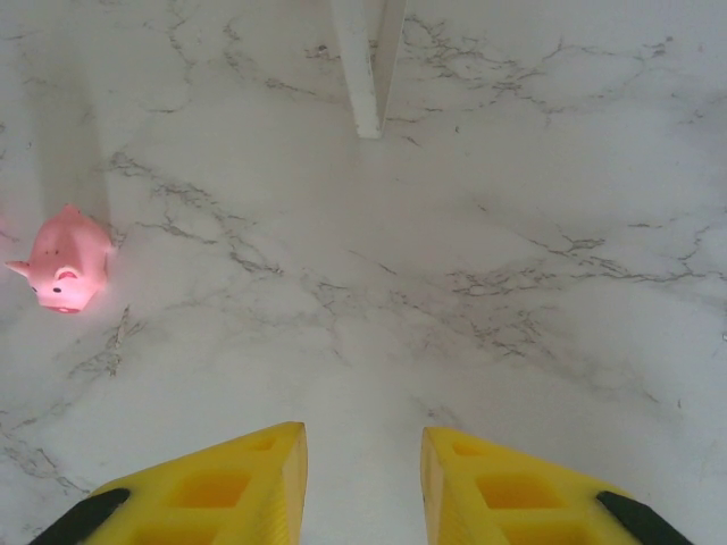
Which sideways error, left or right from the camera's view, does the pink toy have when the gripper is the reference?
left
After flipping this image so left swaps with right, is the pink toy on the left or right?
right
